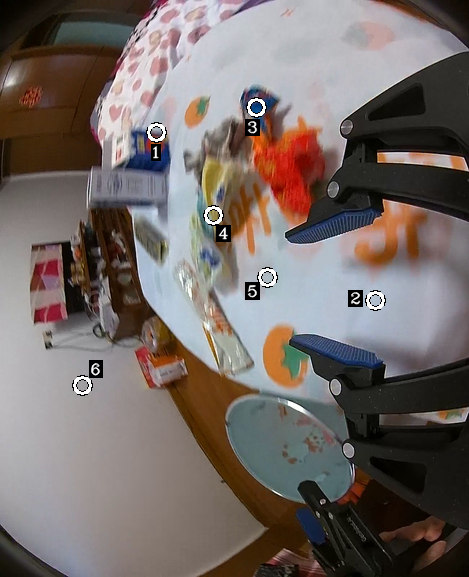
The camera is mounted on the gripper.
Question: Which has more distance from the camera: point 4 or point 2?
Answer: point 4

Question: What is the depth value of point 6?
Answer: approximately 1.422 m

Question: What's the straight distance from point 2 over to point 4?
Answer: approximately 0.166 m

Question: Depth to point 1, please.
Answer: approximately 0.304 m

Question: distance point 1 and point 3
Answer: approximately 0.246 m

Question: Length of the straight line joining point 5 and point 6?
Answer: approximately 1.968 m

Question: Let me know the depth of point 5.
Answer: approximately 0.215 m

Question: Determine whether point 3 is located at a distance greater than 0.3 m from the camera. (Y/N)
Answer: N

